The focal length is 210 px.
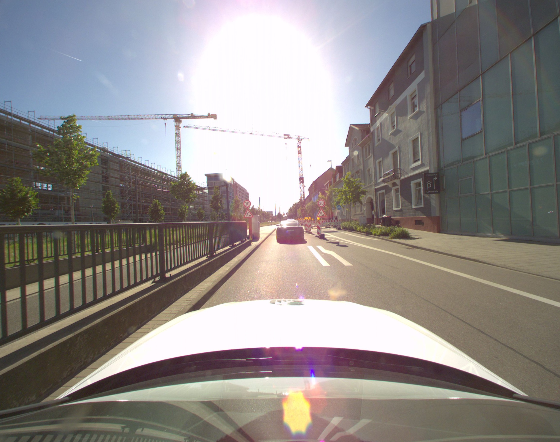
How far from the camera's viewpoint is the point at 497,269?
6.03 meters

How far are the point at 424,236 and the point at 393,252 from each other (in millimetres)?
6690

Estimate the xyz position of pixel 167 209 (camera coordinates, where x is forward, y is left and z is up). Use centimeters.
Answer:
(7490, 4176, 347)

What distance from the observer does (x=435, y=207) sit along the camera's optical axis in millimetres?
15543

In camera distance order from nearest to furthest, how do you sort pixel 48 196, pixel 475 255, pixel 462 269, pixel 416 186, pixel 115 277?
1. pixel 115 277
2. pixel 462 269
3. pixel 475 255
4. pixel 416 186
5. pixel 48 196

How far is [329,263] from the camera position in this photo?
712 cm

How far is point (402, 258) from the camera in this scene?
7893 mm

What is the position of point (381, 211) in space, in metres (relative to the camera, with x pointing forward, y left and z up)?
(25.11, -11.65, 0.99)

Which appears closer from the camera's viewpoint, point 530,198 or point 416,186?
point 530,198

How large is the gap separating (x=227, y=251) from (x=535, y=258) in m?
10.1

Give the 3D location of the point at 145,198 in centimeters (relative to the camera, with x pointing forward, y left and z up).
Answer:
(6449, 4276, 647)

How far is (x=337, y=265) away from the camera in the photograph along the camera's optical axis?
6.84 metres

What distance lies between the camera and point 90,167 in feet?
29.4

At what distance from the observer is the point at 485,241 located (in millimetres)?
10163

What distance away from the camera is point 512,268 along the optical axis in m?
6.11

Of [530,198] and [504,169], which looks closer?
[530,198]

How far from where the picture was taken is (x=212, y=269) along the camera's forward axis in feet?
18.4

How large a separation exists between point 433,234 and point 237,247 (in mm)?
13849

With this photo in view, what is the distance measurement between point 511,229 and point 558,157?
3.62 metres

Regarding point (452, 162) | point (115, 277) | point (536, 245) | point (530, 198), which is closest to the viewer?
point (115, 277)

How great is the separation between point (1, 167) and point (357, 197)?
54.6 m

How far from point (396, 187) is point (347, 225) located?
621cm

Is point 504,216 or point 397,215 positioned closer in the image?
point 504,216
